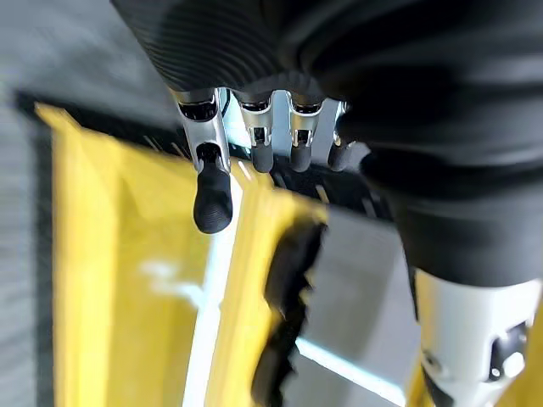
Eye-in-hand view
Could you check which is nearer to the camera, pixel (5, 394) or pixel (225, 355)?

Pixel (225, 355)

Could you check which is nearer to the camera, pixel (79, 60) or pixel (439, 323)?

Pixel (439, 323)

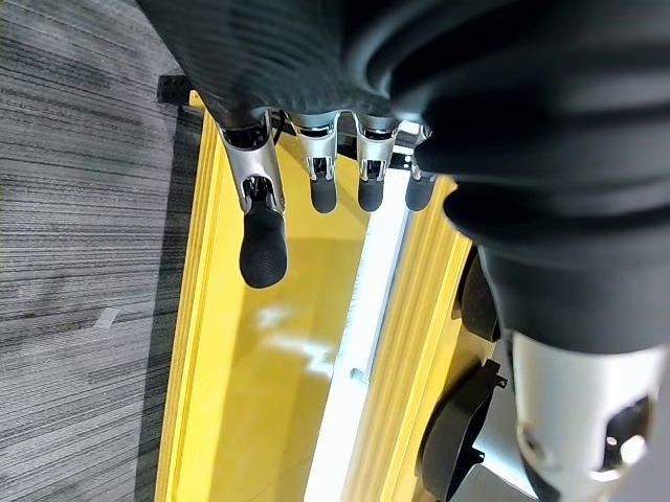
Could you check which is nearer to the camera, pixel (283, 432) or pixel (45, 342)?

Pixel (45, 342)

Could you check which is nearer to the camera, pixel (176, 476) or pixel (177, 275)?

Pixel (176, 476)

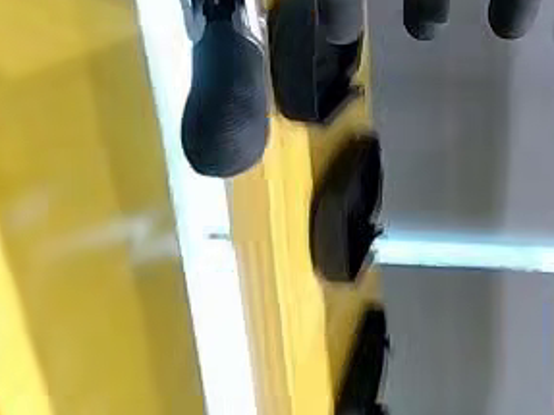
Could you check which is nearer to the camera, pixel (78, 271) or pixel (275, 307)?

Pixel (275, 307)

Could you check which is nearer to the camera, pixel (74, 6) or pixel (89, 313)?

Pixel (74, 6)

